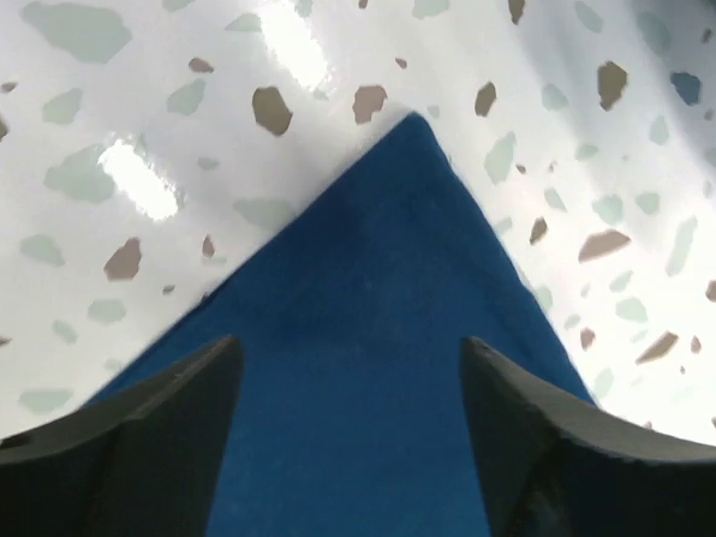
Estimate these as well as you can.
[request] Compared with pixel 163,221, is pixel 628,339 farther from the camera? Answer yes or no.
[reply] Yes.
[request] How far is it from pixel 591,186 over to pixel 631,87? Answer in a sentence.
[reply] Measured point to point, pixel 591,186 and pixel 631,87 are 4.6 cm apart.
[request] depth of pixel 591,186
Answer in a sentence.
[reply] The camera sees pixel 591,186 at a depth of 21.3 cm.
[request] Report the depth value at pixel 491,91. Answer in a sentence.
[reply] Pixel 491,91 appears at a camera distance of 19.5 cm.
